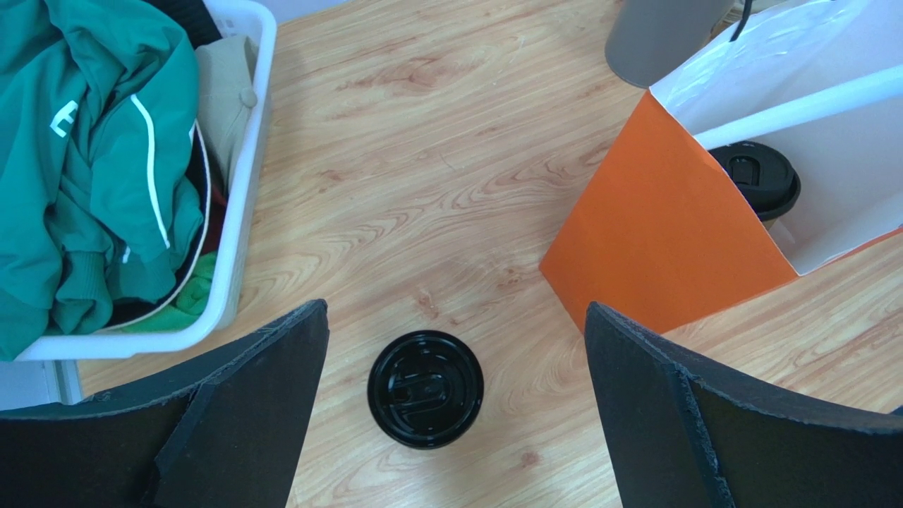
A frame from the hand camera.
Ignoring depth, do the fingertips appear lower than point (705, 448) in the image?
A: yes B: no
B
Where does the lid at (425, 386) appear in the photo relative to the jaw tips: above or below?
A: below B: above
A
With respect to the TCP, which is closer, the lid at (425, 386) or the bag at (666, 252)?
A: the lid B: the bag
B
